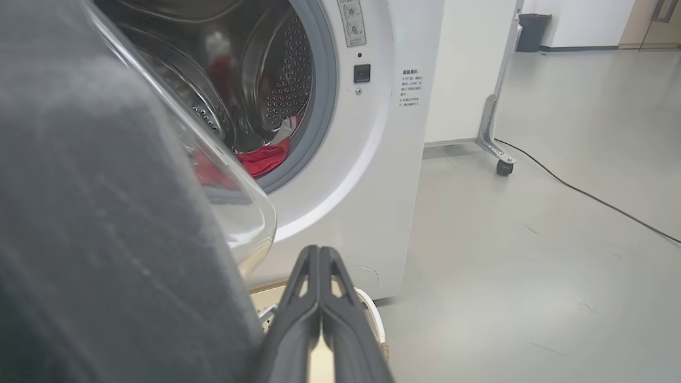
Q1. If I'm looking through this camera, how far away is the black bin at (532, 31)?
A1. 2.381 m

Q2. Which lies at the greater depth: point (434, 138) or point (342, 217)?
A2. point (434, 138)

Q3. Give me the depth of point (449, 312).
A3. 0.675 m

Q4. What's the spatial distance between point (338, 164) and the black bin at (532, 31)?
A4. 2.584 m

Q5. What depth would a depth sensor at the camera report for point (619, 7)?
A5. 2.408 m

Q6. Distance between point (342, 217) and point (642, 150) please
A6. 1.469 m

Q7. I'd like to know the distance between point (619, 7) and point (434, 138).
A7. 2.354 m

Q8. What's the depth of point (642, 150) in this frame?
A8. 1.322 m

